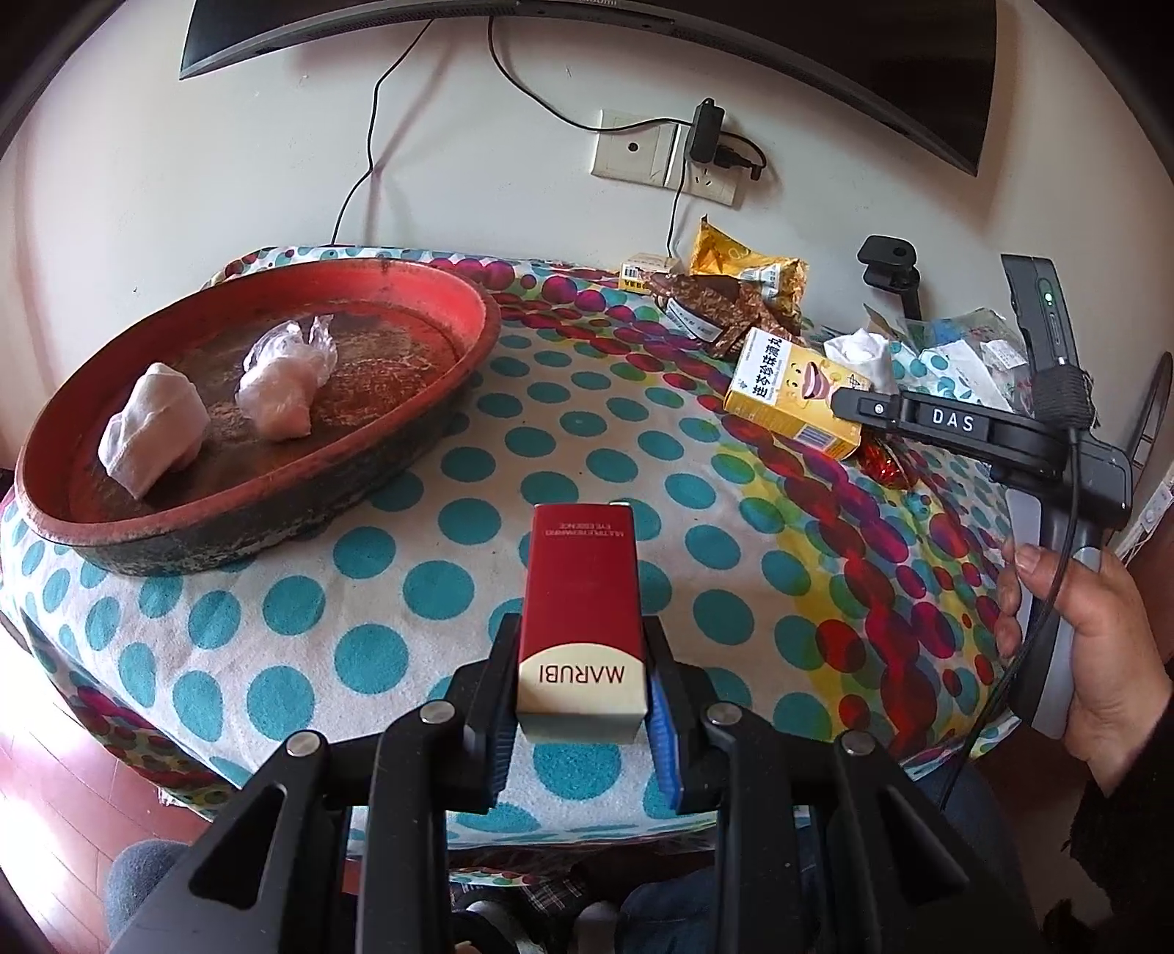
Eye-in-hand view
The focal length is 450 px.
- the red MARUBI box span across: 1.1in
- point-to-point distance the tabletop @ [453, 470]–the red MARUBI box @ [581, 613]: 4.4in
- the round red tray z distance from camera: 6.5in
